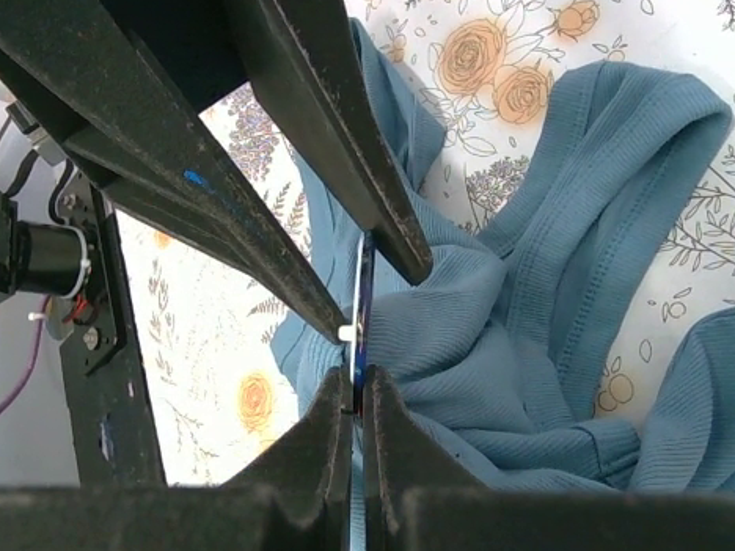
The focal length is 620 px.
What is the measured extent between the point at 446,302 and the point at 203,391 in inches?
10.04

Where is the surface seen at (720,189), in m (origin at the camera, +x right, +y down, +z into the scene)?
(0.133, -0.032, 0.232)

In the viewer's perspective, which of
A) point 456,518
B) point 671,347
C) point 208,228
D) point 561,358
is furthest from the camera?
point 561,358

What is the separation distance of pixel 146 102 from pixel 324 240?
247 millimetres

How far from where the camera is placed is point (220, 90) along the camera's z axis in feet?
0.571

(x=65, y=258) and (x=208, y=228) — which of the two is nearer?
(x=208, y=228)

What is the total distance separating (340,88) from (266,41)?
2.0 centimetres

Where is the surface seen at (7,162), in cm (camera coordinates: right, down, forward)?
(-44.6, -14.0, 76.2)

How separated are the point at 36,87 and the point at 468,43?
23.6 centimetres

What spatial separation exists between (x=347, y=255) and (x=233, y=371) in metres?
0.130

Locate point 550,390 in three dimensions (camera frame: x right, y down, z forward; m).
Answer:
(0.072, 0.045, 0.242)

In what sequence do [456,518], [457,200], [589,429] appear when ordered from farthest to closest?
1. [457,200]
2. [589,429]
3. [456,518]

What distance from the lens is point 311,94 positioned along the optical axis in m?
0.128

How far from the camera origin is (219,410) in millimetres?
413

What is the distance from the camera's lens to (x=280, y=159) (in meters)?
0.406

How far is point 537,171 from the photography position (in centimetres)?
27.4

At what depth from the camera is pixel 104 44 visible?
0.108 m

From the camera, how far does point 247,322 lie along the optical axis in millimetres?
405

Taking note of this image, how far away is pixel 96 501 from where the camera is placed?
0.033 meters

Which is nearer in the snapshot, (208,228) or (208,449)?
(208,228)

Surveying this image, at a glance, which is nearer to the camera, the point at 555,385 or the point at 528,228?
the point at 555,385

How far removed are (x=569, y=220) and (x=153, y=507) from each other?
0.798ft

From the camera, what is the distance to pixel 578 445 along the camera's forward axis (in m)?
0.203
